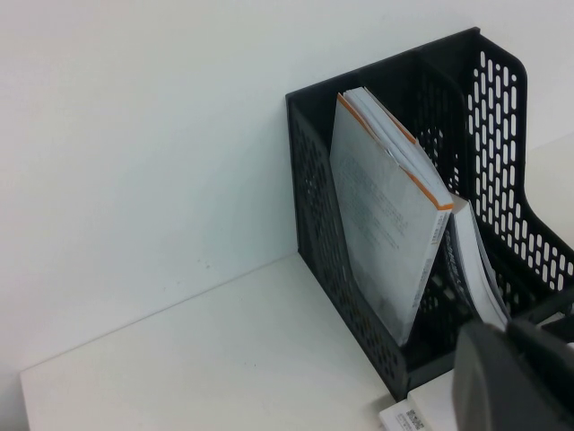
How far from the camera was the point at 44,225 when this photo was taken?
1.841 feet

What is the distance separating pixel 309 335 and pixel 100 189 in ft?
1.04

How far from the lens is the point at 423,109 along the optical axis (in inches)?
26.26

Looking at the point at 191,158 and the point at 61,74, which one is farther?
the point at 191,158

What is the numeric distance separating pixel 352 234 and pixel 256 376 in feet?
0.69

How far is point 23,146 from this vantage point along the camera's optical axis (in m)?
0.50

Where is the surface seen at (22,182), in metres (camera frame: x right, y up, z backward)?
(-0.248, 0.038, -0.518)

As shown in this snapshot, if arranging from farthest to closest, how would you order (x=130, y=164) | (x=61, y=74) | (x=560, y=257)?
(x=560, y=257), (x=130, y=164), (x=61, y=74)

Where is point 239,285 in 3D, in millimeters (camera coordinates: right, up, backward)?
(-61, -88, -755)

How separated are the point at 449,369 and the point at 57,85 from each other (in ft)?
1.60

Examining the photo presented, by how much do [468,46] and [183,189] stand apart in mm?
380

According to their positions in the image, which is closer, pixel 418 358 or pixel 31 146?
pixel 31 146

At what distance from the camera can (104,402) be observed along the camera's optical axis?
0.66 meters

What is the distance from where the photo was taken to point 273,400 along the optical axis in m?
0.64

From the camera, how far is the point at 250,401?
2.109 feet

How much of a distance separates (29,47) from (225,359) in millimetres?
417

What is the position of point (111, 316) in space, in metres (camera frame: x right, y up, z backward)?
(-0.221, -0.120, -0.699)

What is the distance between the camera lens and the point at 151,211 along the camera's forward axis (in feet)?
2.01

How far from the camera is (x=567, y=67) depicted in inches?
31.44

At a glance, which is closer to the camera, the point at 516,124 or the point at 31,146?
the point at 31,146

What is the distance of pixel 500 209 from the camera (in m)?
0.70

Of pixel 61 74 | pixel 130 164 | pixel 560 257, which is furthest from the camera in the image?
pixel 560 257

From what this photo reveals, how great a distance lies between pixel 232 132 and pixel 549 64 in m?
0.48
